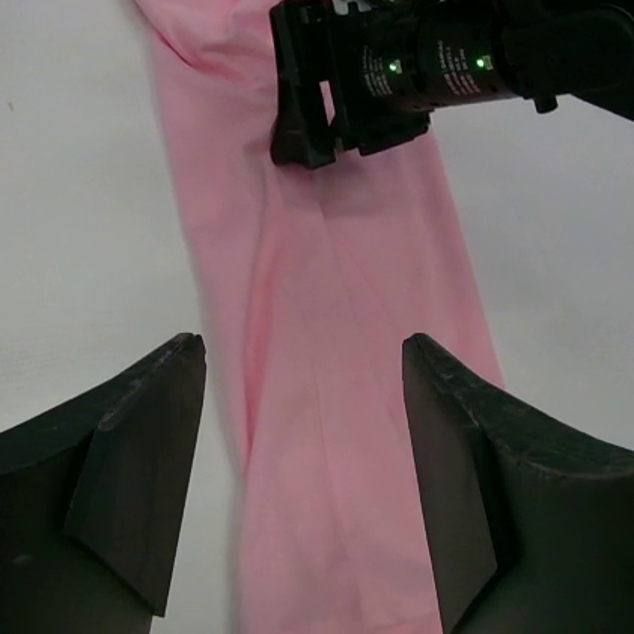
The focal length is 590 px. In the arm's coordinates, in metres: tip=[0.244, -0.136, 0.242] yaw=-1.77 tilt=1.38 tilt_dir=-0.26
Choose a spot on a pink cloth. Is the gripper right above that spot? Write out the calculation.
Pink cloth: at (339, 261)
Going straight down, the gripper lands at: (207, 480)
Error right in the picture ≈ 0.080 m
Error up in the picture ≈ 0.151 m
Picture right, in the arm's axes = (cos(yaw), sin(yaw)) = (cos(-1.77), sin(-1.77)) = (-0.198, -0.980)
Picture up, in the arm's axes = (-sin(yaw), cos(yaw)) = (0.980, -0.198)
Move = error right · picture right + error up · picture up = 0.080 · (-0.198, -0.980) + 0.151 · (0.980, -0.198) = (0.132, -0.108) m
New position = tip + move = (0.244, -0.136) + (0.132, -0.108) = (0.376, -0.244) m
Length of the move = √(0.132² + (-0.108)²) = 0.171 m
Lined up (within 0.02 m)? 0.171 ≥ 0.02, so no
